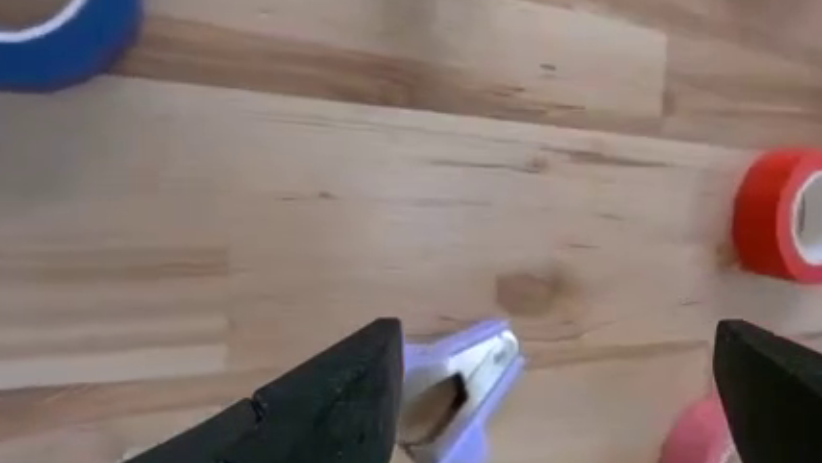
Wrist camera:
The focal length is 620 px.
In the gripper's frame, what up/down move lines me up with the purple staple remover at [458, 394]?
7.1cm down
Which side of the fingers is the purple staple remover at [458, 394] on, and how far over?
2.6cm to the left
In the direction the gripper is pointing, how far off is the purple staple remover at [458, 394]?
9.2cm
